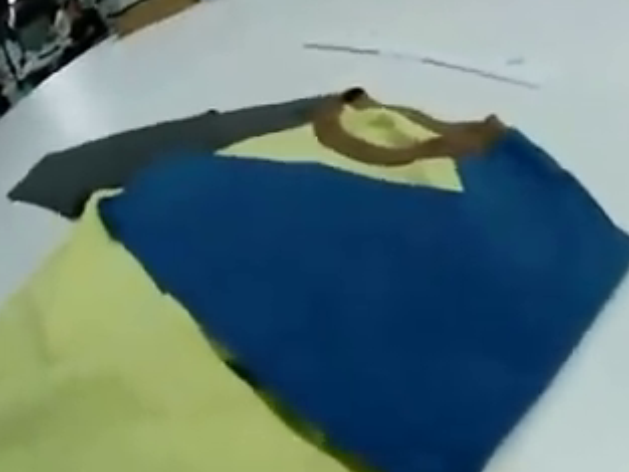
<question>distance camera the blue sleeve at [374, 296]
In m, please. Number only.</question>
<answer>0.168</answer>
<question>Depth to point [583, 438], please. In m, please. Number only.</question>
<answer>0.108</answer>
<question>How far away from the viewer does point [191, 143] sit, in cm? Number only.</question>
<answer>34.1</answer>
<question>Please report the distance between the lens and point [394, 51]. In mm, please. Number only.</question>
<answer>390</answer>
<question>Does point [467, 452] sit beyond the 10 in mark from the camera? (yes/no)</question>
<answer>No</answer>
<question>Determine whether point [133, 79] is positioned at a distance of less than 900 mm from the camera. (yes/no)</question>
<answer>Yes</answer>
